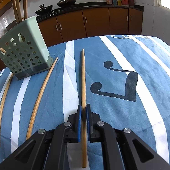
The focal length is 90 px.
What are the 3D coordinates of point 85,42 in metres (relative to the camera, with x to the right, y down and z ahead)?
(0.001, -0.149, 0.277)

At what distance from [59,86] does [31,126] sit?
0.312ft

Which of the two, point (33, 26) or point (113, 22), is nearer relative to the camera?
point (33, 26)

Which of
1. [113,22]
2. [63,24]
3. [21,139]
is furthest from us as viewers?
[113,22]

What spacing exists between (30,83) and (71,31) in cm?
122.0

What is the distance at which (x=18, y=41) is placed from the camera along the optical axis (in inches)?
4.93

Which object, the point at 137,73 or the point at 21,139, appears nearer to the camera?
the point at 21,139

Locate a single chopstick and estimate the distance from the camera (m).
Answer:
(83, 79), 0.166 m

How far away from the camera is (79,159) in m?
0.084

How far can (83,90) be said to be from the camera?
148 millimetres

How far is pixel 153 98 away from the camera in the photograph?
0.386 ft

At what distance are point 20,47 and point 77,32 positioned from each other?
1.229 m

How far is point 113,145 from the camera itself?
50mm

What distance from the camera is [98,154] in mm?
85

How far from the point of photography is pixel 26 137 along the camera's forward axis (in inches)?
4.02

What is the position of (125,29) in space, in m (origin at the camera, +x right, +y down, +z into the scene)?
(0.735, -0.995, 1.173)

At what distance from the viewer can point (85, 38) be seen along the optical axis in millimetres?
301

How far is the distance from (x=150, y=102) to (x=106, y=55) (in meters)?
0.157
